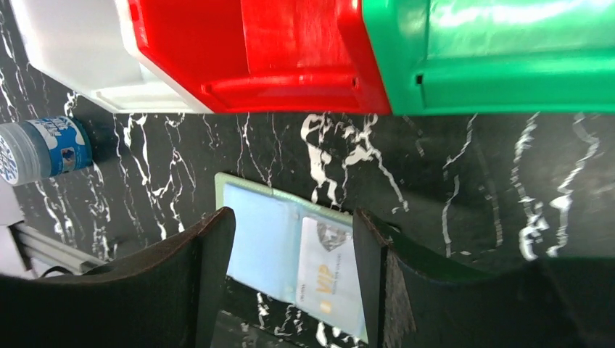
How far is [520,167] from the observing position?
0.544 feet

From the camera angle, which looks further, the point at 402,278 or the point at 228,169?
the point at 228,169

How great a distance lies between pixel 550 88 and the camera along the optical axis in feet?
0.384

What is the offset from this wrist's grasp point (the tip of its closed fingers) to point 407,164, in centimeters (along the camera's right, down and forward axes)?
(6.9, -2.6, 4.5)

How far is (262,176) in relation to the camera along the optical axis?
0.253 meters

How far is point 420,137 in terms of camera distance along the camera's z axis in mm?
186

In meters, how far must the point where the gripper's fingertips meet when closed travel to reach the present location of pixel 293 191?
0.094

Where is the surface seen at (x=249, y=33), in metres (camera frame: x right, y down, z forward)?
(-0.041, -0.099, 0.215)

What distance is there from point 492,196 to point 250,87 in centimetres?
14.9

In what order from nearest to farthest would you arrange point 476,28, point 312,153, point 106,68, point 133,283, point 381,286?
point 133,283 < point 381,286 < point 476,28 < point 312,153 < point 106,68

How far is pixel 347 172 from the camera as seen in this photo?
0.708 feet

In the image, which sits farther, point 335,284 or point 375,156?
point 335,284

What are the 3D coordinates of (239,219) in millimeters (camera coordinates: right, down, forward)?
(-58, 36, 269)

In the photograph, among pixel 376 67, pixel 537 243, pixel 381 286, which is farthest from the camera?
pixel 537 243

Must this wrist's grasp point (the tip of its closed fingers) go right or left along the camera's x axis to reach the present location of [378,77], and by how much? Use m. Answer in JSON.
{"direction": "right", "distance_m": 0.038}

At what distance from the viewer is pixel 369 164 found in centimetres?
20.6

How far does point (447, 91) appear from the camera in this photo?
0.441 ft

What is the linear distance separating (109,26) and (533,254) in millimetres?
351

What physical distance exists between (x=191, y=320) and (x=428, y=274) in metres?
0.068

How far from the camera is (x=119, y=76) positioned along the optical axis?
0.884 feet

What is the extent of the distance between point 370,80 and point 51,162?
0.358 meters

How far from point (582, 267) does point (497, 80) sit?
4.37 inches

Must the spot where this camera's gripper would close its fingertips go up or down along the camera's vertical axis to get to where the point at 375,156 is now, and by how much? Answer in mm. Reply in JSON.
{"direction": "up", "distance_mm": 31}

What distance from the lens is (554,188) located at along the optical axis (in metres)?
0.161

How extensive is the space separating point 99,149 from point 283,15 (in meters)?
0.281

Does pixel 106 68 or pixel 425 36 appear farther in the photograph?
pixel 106 68

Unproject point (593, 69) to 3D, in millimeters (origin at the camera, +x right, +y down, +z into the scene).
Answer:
(98, -37, 107)
